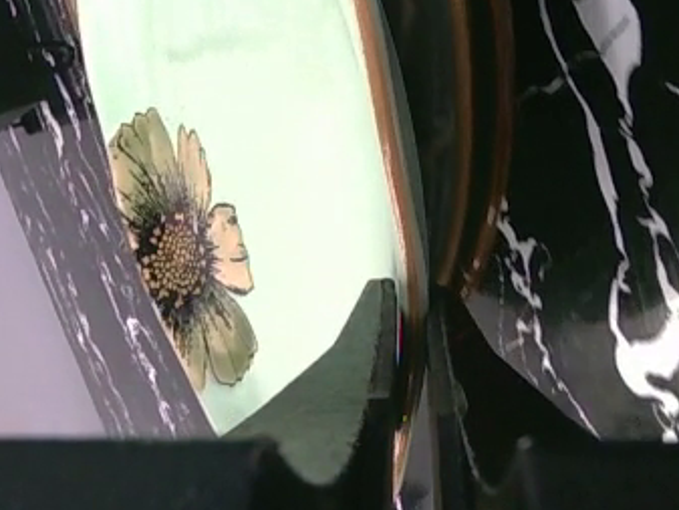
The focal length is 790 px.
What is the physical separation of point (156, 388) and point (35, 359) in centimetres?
32.6

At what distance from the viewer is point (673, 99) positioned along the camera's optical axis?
0.141 m

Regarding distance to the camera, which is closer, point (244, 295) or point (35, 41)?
point (244, 295)

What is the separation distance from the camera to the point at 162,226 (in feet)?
0.908

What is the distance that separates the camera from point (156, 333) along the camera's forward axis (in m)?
0.501

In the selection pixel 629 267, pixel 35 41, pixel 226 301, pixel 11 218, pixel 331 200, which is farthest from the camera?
pixel 11 218

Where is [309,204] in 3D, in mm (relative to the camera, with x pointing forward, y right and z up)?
(200, -7, 13)

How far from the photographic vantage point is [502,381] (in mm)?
95

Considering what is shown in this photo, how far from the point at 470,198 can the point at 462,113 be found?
1.8 centimetres

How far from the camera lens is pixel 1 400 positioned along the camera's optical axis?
2.658ft

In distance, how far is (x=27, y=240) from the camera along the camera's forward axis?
750 millimetres

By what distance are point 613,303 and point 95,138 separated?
34.8 centimetres

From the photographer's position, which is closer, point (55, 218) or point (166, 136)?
point (166, 136)

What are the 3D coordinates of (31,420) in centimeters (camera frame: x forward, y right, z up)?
(82.5, -30.2, -16.2)

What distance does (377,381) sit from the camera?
0.332ft

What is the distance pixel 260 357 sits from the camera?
0.243m

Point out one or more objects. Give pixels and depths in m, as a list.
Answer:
- brown-rimmed plate (446, 11): 0.126 m

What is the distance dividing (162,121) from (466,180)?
142 mm
